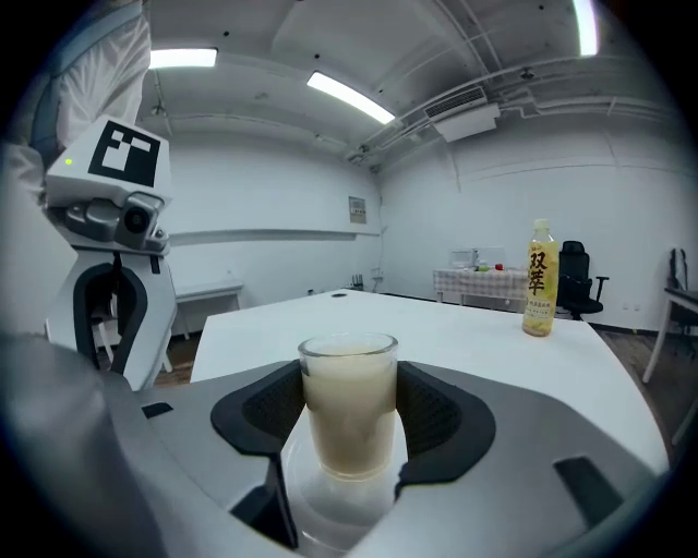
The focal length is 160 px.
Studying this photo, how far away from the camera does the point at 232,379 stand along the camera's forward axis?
64 mm

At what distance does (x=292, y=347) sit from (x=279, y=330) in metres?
0.096

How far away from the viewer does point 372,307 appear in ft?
1.625

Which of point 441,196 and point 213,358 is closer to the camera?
point 213,358

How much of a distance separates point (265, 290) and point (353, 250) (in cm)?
181.8

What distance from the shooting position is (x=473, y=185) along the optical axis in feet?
6.674

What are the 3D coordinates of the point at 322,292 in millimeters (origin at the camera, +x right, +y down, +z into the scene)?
(-498, 249, 2936)

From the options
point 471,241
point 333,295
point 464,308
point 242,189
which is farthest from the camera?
point 471,241

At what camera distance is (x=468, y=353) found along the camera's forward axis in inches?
8.34

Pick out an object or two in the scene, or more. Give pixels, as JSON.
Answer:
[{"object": "clear glass cup", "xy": [350, 405]}]

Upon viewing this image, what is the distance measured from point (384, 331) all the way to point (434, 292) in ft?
9.626

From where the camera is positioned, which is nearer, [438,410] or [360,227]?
[438,410]

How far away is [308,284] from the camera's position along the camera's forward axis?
2.760 m

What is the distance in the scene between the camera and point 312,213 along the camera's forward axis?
8.650ft

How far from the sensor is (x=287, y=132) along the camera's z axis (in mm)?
1969

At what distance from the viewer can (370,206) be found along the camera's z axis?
11.183ft

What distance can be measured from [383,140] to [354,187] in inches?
42.17

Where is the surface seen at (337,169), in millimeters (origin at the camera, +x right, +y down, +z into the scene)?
(-239, -2113, 2834)
